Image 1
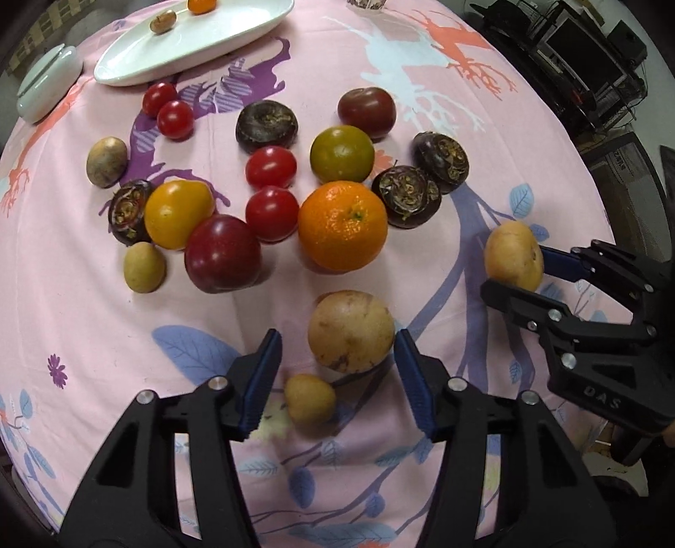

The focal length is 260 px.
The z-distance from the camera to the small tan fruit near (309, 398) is 11 cm.
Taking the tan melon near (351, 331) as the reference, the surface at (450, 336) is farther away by 4 cm.
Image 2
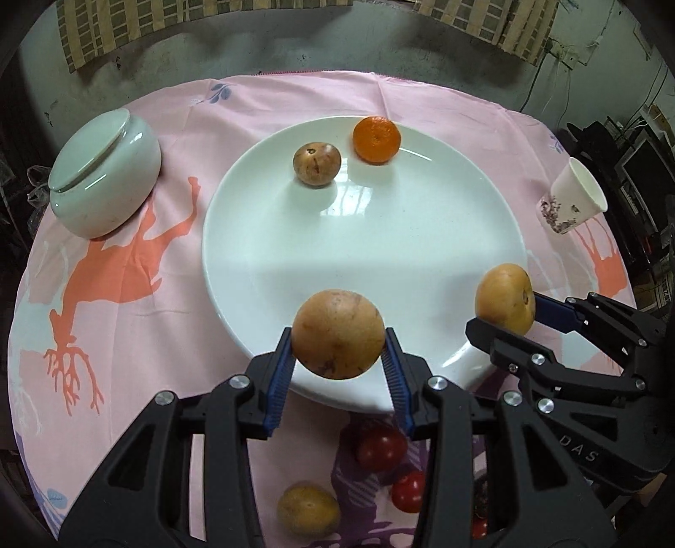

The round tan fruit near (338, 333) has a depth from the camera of 10 cm.
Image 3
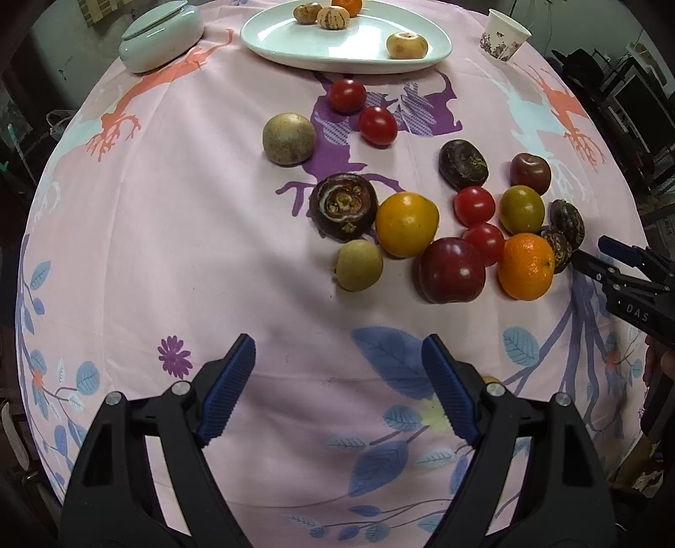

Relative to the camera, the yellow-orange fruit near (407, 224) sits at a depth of 14 cm.
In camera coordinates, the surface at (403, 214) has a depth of 14 cm.
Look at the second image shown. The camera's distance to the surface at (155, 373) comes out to 14 cm.
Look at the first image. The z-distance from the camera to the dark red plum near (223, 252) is 11 cm.
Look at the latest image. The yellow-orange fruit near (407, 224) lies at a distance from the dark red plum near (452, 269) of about 3 cm.
